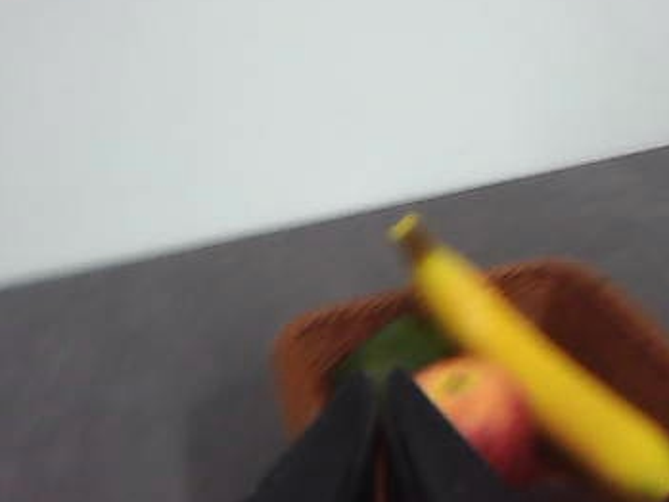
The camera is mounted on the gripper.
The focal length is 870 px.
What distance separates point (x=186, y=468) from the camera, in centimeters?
50.1
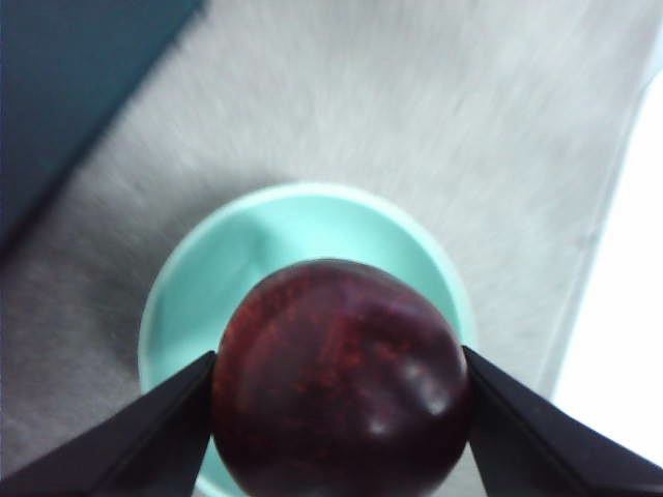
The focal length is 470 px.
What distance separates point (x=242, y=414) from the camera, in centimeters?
9.8
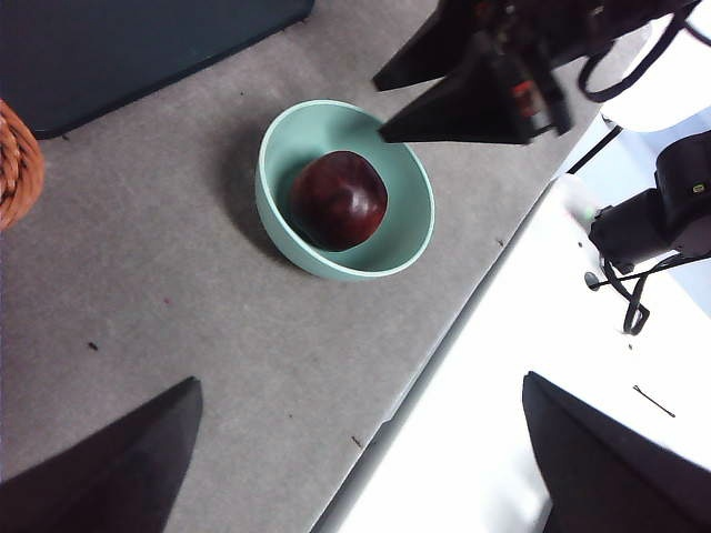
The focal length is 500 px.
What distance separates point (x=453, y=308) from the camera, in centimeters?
38.8
